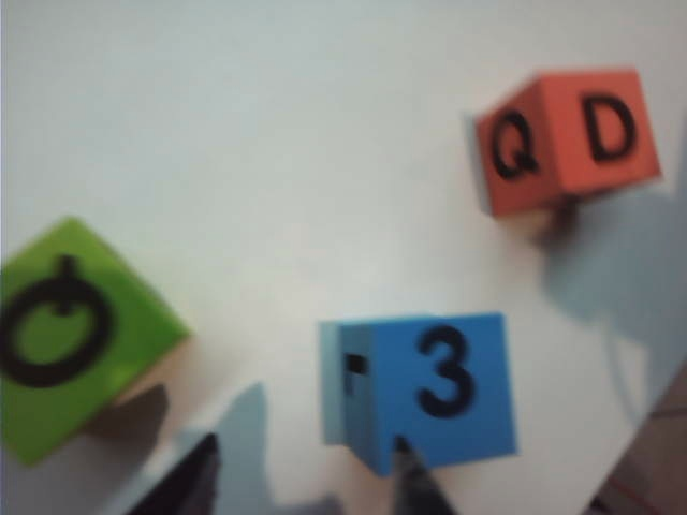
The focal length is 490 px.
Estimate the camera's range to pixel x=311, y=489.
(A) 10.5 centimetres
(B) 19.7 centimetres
B
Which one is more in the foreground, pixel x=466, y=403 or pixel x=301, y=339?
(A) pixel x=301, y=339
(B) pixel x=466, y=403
B
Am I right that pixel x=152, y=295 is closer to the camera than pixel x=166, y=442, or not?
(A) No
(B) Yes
B
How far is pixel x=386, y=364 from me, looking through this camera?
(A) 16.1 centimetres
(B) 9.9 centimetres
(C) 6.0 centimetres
A
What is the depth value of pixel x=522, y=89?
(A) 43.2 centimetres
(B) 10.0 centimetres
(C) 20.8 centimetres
C
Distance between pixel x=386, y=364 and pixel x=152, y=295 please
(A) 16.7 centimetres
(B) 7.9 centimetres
B
